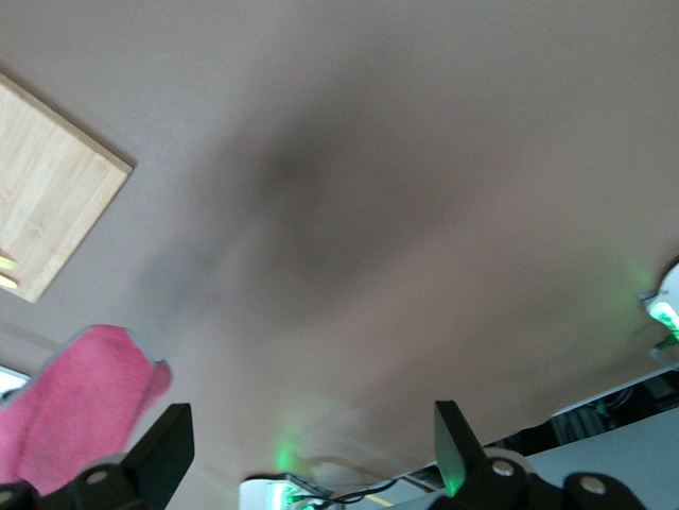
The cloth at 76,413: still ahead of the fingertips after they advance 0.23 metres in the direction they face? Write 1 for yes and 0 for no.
0
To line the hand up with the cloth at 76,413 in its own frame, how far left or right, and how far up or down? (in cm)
20.2 centimetres to the left and 8.5 centimetres down
